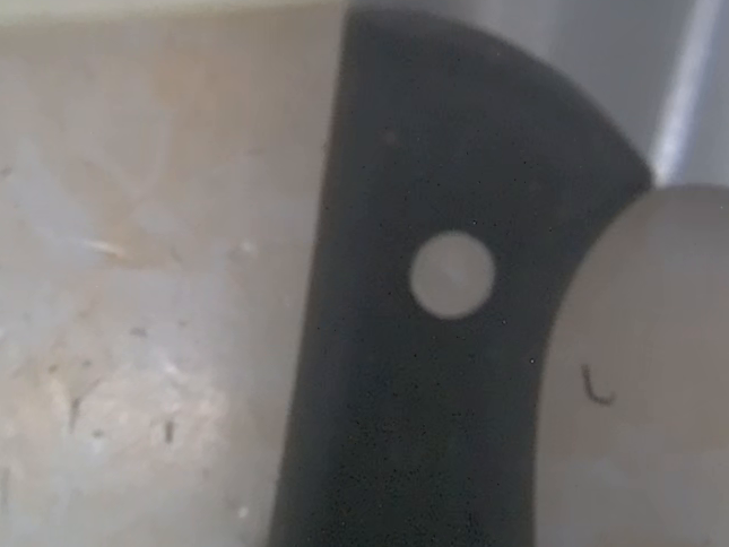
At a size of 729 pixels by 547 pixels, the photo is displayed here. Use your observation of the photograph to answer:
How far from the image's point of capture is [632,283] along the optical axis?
8.2 cm

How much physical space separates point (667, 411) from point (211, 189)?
56 mm

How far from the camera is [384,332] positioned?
7.7cm

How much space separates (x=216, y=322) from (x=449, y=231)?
0.097 ft

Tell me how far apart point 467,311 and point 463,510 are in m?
0.02

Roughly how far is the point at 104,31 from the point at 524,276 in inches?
1.97

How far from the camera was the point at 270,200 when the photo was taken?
3.27 inches

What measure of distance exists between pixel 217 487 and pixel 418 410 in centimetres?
3.0

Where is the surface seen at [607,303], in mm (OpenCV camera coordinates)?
(27, 3, 83)

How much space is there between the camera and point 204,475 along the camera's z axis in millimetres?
95

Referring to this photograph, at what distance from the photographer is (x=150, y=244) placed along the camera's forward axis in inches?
3.39

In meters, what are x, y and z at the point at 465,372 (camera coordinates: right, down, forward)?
(0.010, 0.009, 0.079)

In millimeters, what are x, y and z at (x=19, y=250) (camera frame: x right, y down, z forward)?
(-39, -3, 88)

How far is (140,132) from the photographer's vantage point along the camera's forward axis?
82mm

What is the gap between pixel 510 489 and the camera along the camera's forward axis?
0.08 m

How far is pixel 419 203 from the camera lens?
7.5 cm

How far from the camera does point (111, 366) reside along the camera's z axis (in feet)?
0.30
